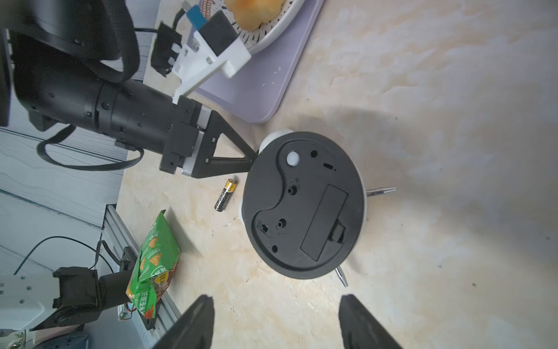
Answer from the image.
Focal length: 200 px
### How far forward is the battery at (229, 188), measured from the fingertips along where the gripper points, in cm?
18.4 centimeters

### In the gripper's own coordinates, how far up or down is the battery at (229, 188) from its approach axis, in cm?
Down by 4.0 centimeters

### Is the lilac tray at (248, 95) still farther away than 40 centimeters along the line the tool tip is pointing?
No

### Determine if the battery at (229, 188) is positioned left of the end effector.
Yes

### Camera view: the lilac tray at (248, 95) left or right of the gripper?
Left

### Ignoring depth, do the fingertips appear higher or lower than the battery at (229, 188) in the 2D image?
Lower

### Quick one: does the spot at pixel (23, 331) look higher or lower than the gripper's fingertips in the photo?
Lower

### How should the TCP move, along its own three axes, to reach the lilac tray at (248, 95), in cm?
Left by 4.1 centimeters, up by 7.1 centimeters, forward by 23.6 centimeters

